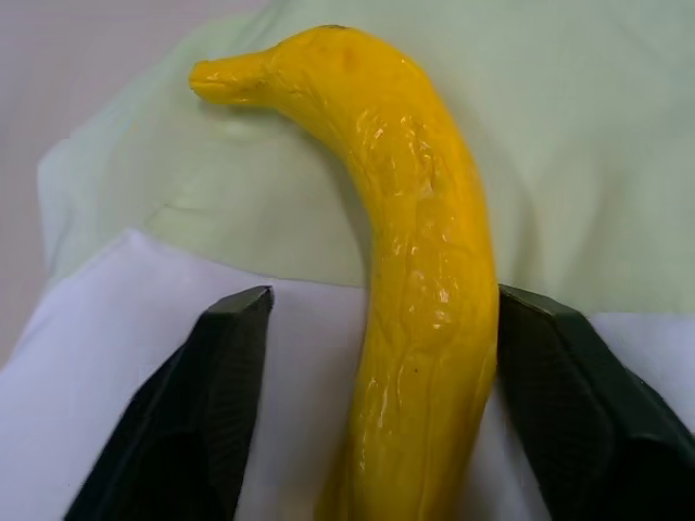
(1) Compare point (294,370) with the banana at (424,272): which one is closer to the camera? Return JSON.
Solution: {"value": "banana at (424,272)"}
(2) Tell which is farther away: point (333,233) or point (270,421). Return JSON.
Solution: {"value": "point (333,233)"}
(3) Which sits in front relative to the camera, point (179,164) or point (230,315)? Return JSON.
Solution: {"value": "point (230,315)"}
(4) Work out how far point (361,154) is from the camera's viewpoint. Give it in metres. Return JSON.
Solution: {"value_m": 0.087}
(5) Point (668,213) is how far from the camera, in metres? Return JSON.
Solution: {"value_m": 0.093}
